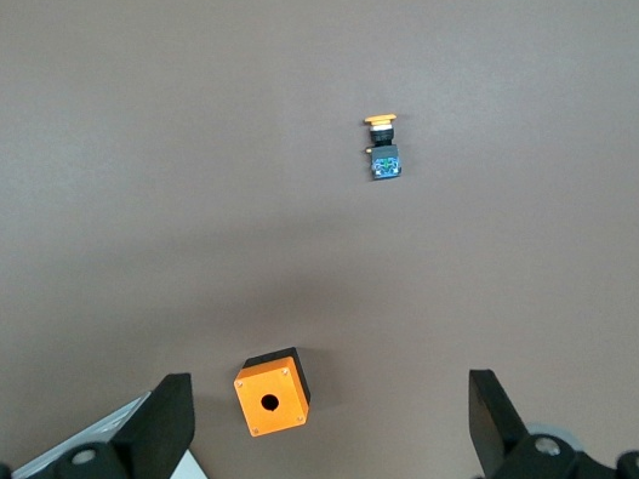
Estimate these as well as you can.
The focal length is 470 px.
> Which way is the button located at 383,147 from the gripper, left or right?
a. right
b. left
a
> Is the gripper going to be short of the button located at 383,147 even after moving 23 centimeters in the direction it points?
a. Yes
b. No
a
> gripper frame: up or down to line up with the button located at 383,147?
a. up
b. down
a
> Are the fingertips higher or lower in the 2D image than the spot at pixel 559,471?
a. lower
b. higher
b
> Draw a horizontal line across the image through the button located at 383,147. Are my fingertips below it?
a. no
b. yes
b
